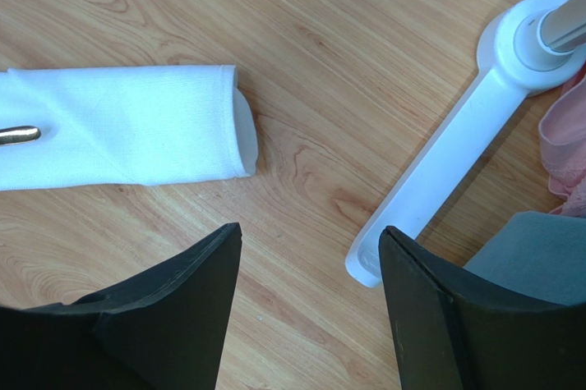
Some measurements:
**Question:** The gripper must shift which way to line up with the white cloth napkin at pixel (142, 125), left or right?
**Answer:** To bring the tool in line with the white cloth napkin at pixel (142, 125), nudge it left.

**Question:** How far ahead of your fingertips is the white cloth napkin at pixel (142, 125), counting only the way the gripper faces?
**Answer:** Depth-wise, along the approach, the white cloth napkin at pixel (142, 125) lies in front of the fingers by 10.5 cm.

